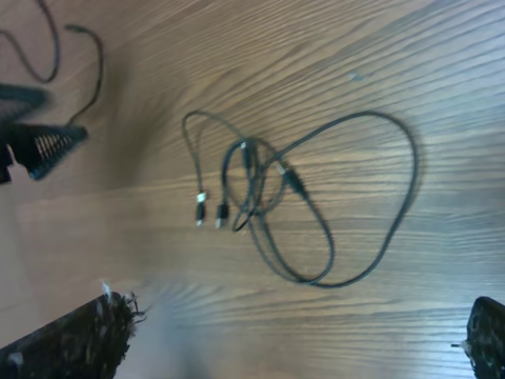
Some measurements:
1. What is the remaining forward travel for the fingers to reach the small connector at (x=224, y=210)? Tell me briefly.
Around 332 millimetres forward.
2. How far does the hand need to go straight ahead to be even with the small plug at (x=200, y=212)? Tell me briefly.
Around 350 millimetres forward.
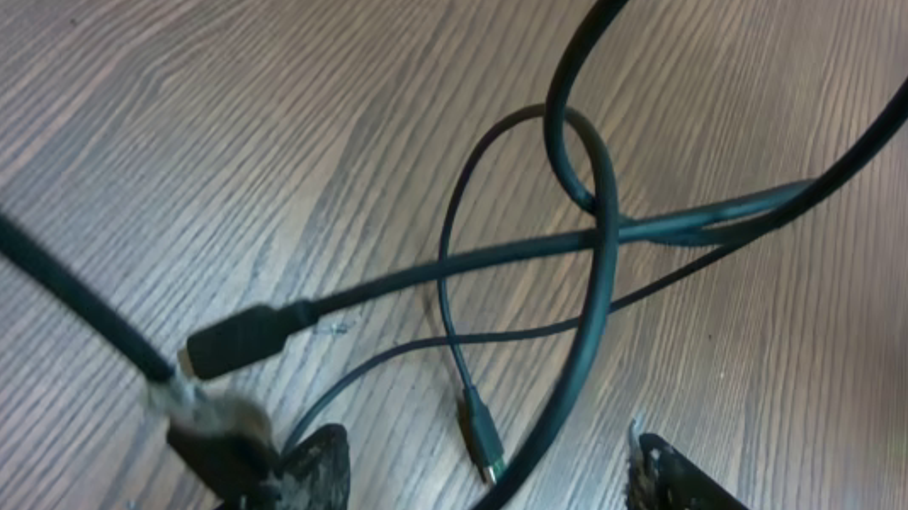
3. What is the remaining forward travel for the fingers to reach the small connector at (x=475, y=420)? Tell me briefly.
Around 135 millimetres forward.
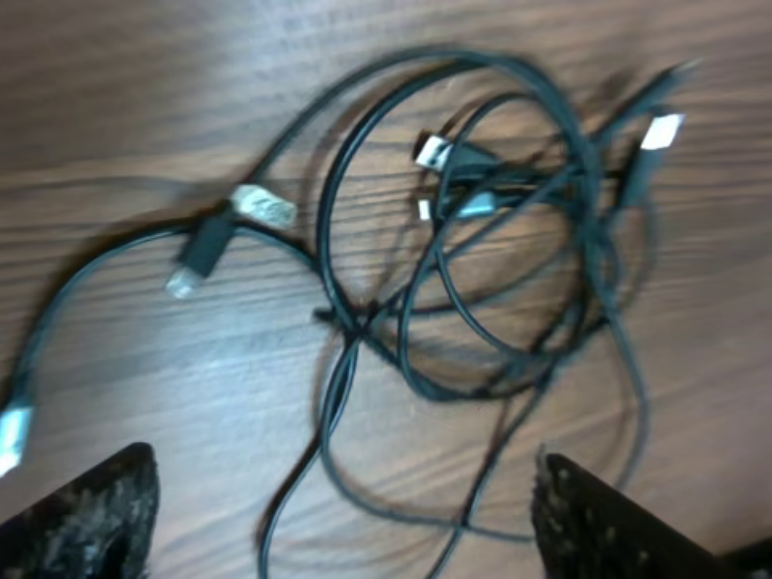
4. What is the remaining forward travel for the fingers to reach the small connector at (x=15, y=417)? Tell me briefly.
Around 77 millimetres forward.
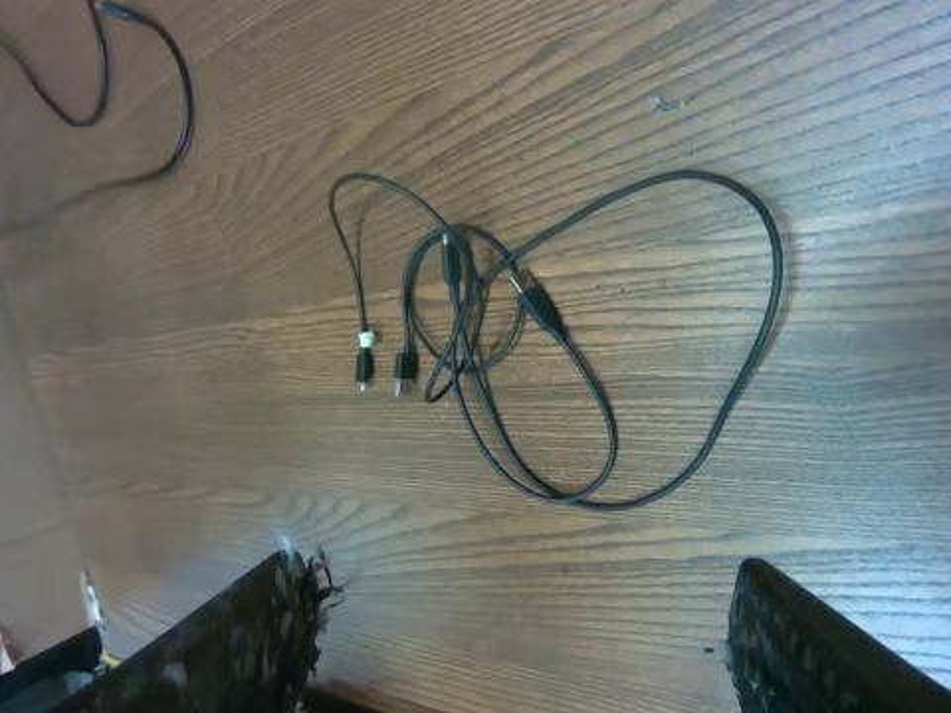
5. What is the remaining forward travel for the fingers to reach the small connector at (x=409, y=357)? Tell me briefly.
Around 341 millimetres forward.
